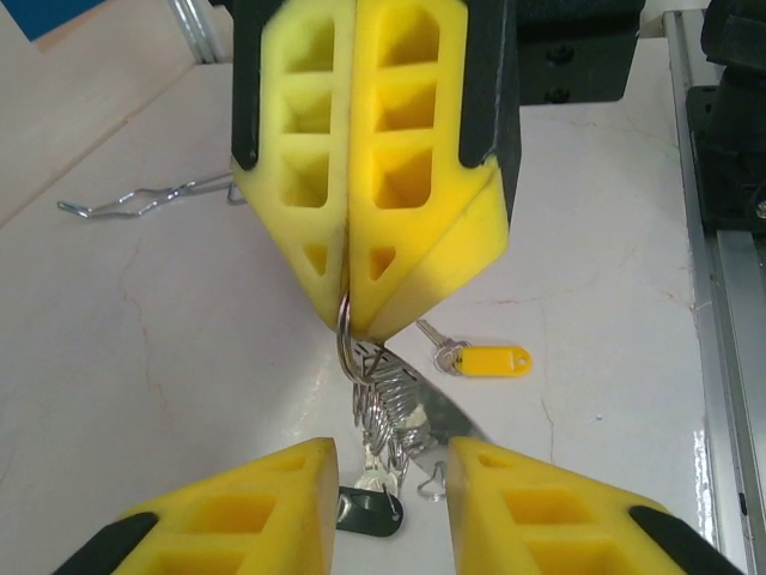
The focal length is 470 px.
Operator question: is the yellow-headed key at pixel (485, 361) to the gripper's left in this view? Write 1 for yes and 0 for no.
0
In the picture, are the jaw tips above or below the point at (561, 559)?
above
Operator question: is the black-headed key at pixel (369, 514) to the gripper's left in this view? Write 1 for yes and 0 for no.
1
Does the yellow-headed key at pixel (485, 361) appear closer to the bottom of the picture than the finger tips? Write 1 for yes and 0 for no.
0
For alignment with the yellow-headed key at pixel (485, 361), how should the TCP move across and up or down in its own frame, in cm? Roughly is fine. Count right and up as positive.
(6, -10)
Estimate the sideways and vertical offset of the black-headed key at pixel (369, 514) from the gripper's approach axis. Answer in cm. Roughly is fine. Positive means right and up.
(-1, -15)
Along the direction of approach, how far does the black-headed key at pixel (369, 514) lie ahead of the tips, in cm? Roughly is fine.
10
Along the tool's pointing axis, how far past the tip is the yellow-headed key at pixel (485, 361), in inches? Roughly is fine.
7
